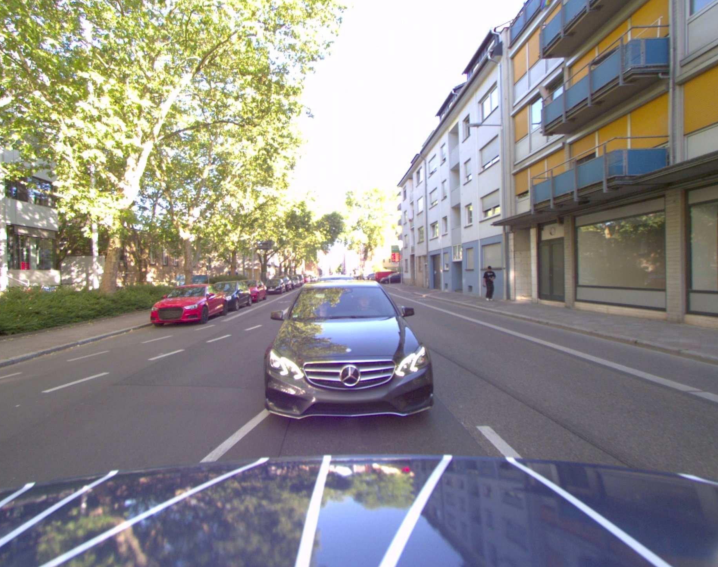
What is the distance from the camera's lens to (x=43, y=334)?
32.0 feet

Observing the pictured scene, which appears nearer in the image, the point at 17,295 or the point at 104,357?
the point at 104,357

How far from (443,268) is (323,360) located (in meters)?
26.3

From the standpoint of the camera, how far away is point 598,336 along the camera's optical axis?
933 centimetres

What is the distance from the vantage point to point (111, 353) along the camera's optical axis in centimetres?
815

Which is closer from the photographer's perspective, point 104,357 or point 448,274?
point 104,357

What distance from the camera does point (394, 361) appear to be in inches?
149

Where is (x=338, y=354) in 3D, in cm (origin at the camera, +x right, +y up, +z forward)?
(-24, -74, 374)

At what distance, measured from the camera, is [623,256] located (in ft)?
44.9

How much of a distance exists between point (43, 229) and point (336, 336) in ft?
102

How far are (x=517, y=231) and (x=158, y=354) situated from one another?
16.0 m

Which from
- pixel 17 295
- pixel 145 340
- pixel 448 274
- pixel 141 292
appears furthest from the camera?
pixel 448 274

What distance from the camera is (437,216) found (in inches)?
1187

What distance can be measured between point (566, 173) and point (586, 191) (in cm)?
355

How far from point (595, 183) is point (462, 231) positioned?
14041 mm

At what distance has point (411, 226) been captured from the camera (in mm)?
40509

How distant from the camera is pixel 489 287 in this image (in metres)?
18.5

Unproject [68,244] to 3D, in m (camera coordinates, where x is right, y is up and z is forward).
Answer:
(-29.72, 4.02, 33.68)

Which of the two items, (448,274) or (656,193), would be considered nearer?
(656,193)

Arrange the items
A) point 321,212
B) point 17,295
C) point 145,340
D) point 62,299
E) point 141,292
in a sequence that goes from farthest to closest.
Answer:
1. point 321,212
2. point 141,292
3. point 62,299
4. point 17,295
5. point 145,340

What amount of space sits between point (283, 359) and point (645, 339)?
870cm

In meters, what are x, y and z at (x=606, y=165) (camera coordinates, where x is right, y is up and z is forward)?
(6.40, 3.10, 9.90)

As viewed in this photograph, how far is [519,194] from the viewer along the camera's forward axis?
17.2 metres
